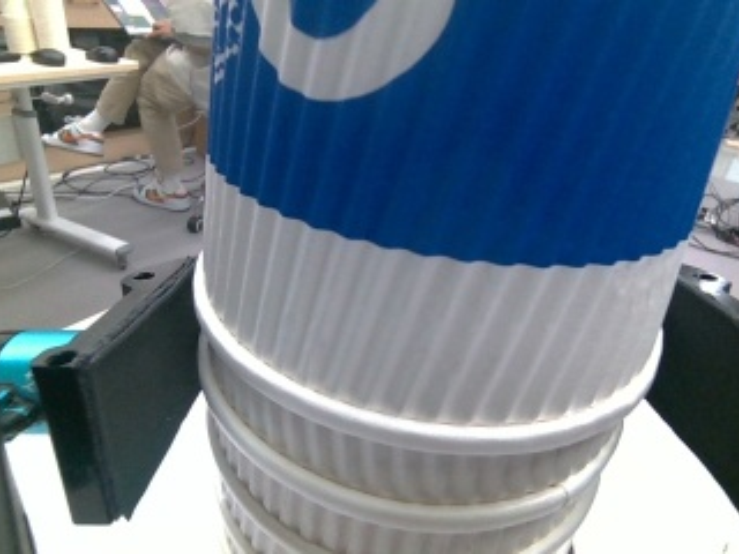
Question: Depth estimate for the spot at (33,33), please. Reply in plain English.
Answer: The camera is separated from the spot at (33,33) by 52.0 inches.

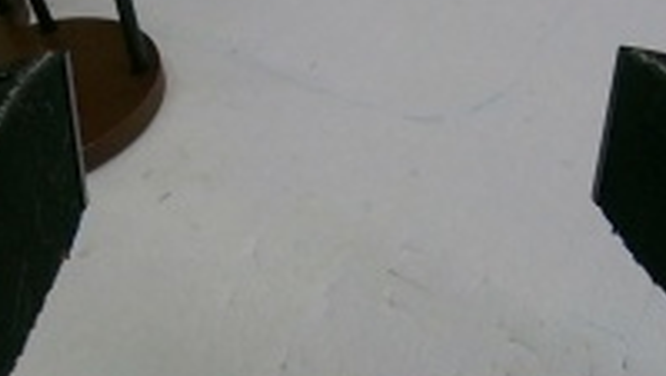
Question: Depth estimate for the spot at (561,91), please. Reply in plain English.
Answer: The camera is separated from the spot at (561,91) by 10.6 inches.

